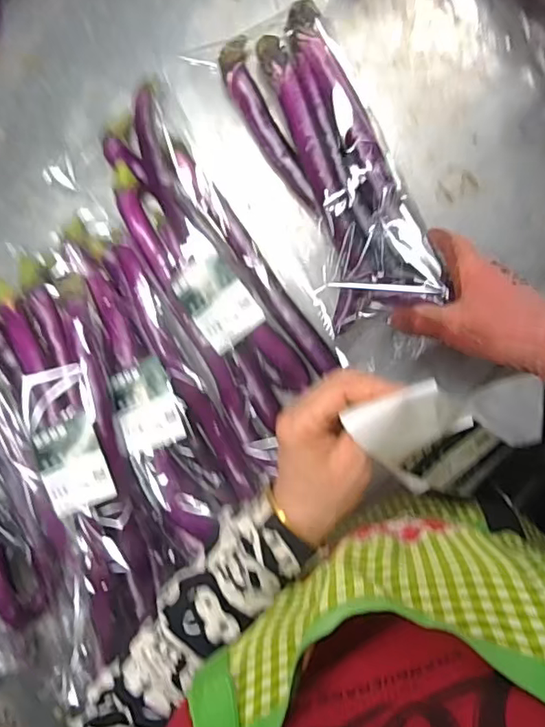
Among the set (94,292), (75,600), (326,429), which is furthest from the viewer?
(94,292)

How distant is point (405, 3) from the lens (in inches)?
21.36

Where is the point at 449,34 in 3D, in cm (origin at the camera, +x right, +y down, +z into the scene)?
(17.1, -31.8, 54.1)

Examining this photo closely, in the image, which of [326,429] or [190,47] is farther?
[190,47]

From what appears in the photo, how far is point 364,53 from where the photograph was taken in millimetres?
546

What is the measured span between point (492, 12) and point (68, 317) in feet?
1.643

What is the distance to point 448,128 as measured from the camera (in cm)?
53.9

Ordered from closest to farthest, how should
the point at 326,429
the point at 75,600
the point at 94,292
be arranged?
the point at 326,429, the point at 75,600, the point at 94,292

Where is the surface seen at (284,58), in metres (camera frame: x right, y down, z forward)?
(0.011, -0.287, 0.518)

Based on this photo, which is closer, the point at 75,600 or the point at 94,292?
the point at 75,600

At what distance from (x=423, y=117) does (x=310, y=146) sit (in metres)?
0.122

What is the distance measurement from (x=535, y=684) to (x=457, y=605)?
52mm

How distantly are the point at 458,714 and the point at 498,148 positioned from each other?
49.3 centimetres

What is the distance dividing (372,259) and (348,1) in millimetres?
275

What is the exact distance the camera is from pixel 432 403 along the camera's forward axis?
0.341m

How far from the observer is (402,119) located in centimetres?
54.1

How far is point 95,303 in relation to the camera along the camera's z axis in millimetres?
538

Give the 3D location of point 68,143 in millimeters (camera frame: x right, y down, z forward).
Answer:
(-215, -230, 566)

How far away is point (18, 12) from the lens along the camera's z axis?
0.571 metres

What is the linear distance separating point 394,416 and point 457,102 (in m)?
0.361

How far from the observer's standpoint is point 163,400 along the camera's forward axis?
50.6 centimetres

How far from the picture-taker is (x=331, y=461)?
353 millimetres

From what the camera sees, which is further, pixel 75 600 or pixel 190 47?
pixel 190 47
